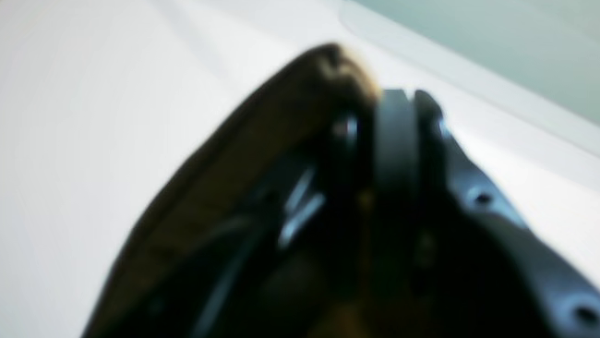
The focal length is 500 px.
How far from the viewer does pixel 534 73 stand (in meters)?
0.585

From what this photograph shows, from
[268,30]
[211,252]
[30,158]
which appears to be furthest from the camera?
[268,30]

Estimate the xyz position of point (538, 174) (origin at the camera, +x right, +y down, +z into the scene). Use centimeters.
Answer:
(26.4, 0.6, 52.3)

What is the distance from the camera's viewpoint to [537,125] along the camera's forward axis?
22.67 inches

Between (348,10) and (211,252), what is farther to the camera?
(348,10)

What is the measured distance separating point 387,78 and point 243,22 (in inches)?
6.51

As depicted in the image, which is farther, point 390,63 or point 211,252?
point 390,63

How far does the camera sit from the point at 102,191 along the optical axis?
15.26 inches

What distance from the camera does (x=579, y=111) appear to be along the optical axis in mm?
600

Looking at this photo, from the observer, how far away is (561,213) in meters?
0.497

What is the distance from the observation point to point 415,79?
22.11 inches

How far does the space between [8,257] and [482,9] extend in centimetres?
50.2

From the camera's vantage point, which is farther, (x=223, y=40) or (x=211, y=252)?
(x=223, y=40)

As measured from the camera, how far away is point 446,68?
58.9cm

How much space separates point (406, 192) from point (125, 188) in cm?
33.1

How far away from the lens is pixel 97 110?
0.429 m

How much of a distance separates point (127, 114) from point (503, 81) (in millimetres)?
439

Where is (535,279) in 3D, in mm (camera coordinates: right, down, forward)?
(31, 15, 63)

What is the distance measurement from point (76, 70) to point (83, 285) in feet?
0.636

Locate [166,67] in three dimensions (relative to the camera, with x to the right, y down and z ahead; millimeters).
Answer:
(-118, -92, 476)

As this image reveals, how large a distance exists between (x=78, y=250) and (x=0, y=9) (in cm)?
24.9

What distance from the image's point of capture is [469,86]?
1.908 feet

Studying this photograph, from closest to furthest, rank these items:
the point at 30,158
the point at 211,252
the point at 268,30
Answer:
the point at 211,252
the point at 30,158
the point at 268,30
